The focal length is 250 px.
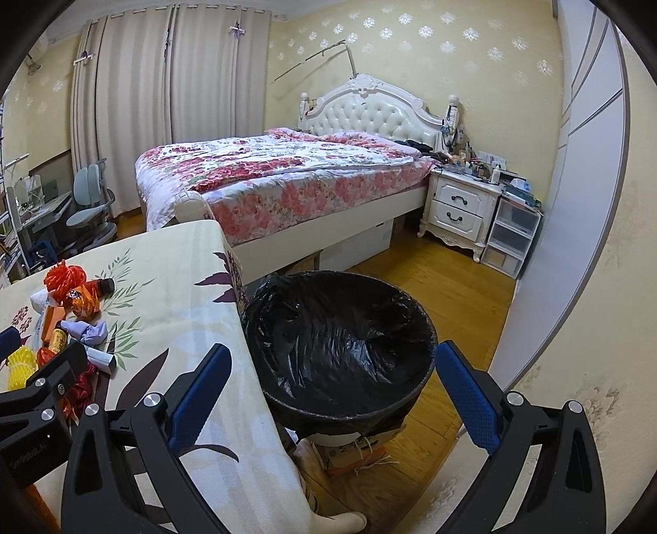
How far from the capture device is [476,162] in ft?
5.24

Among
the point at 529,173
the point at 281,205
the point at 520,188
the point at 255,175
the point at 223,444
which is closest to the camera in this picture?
the point at 223,444

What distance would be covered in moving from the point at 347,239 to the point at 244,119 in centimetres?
256.6

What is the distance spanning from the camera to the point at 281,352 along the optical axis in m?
0.35

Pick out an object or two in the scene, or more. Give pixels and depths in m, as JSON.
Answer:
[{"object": "black plastic bag", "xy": [341, 340], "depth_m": 0.424}]

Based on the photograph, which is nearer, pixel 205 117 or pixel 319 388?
pixel 319 388

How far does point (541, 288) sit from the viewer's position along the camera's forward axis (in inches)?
25.38

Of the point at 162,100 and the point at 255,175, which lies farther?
the point at 162,100

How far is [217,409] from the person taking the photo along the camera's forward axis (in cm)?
16.4

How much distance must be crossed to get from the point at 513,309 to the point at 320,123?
2.62 metres

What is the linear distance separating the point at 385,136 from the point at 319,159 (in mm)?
1403

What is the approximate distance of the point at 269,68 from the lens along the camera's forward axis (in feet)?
8.32

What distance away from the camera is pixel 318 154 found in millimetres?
1164

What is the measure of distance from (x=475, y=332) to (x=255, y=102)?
3452 millimetres

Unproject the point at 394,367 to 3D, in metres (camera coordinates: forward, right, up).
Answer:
(0.387, 0.103, -0.148)

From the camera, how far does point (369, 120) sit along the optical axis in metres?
2.10

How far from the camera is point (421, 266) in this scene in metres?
1.56

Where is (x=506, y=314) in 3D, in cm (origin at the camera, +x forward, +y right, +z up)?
(119.2, 100.6, -21.5)
